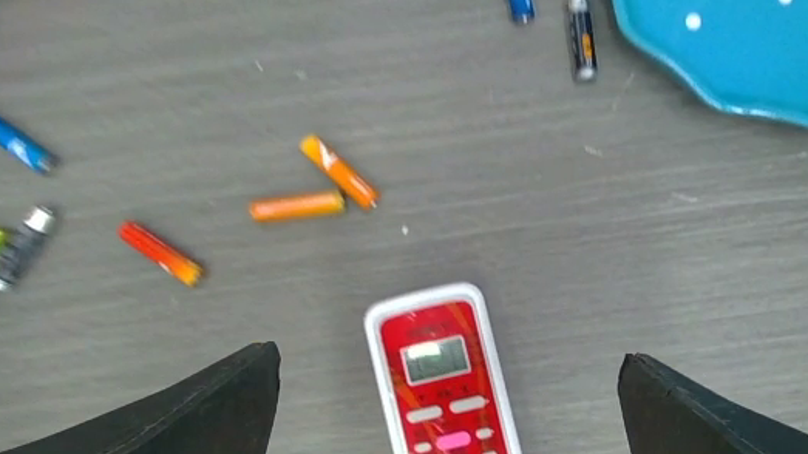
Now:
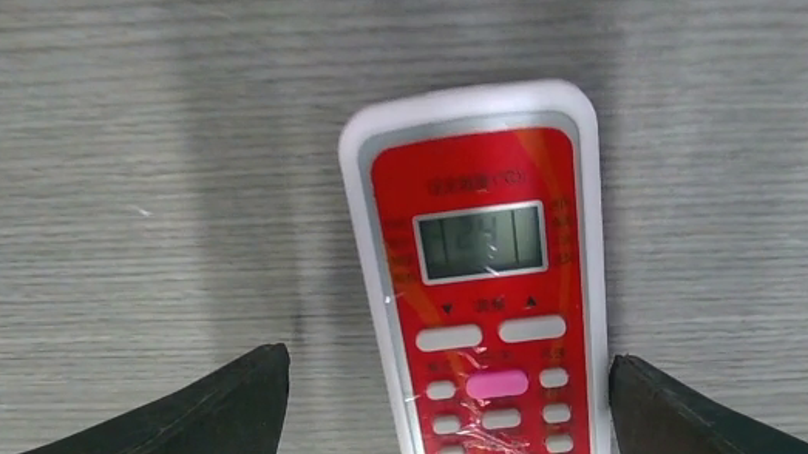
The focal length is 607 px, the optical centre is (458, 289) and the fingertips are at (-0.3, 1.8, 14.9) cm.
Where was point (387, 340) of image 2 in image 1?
[391, 419]
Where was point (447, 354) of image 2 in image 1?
[424, 424]
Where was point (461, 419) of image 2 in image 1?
out of view
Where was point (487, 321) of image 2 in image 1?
[443, 402]
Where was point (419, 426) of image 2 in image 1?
out of view
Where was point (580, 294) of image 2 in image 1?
[489, 382]
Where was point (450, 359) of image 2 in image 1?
[426, 427]
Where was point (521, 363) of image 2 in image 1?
[465, 426]
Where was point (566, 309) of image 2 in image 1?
[483, 391]
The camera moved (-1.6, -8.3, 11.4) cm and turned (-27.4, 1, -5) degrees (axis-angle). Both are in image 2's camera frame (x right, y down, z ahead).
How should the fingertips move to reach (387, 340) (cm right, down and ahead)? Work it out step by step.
Match in image 1: (391, 419)
Lens distortion: small
With the camera's turn undone = (391, 419) rotated by (27.4, -1, 5) degrees = (381, 116)
Disparity in y = 116 - 340 = -224 px
Pixels from centre = 116 - 289 = -173 px
Depth = (focal length * move down - pixels from centre * move ahead) / disparity = (607 * (-8.3) - (-173) * 11.4) / (-224) = (-5038.1 - (-1972.2)) / (-224) = -3065.9 / (-224) = 13.7 cm
Right of the camera = (x - centre x) * depth / focal length = (387 - 458) * 13.7 / 607 = -1.6 cm
Down from the camera = (y - centre y) * depth / focal length = (340 - 289) * 13.7 / 607 = 1.2 cm
Offset = (right, down, depth) - fingertips = (-1.6, 1.2, 13.7) - (-0.3, 1.8, 14.9) = (-1.3, -0.6, -1.2) cm
Between the fingers? maybe
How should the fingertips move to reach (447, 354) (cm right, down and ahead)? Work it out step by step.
Match in image 1: (424, 424)
Lens distortion: small
With the camera's turn undone = (424, 424) rotated by (27.4, -1, 5) degrees = (414, 124)
Disparity in y = 124 - 354 = -230 px
Pixels from centre = 124 - 289 = -165 px
Depth = (focal length * move down - pixels from centre * move ahead) / disparity = (607 * (-8.3) - (-165) * 11.4) / (-230) = (-5038.1 - (-1881)) / (-230) = -3157.1 / (-230) = 13.7 cm
Right of the camera = (x - centre x) * depth / focal length = (447 - 458) * 13.7 / 607 = -0.2 cm
Down from the camera = (y - centre y) * depth / focal length = (354 - 289) * 13.7 / 607 = 1.5 cm
Offset = (right, down, depth) - fingertips = (-0.2, 1.5, 13.7) - (-0.3, 1.8, 14.9) = (0.1, -0.3, -1.2) cm
Between the fingers? maybe
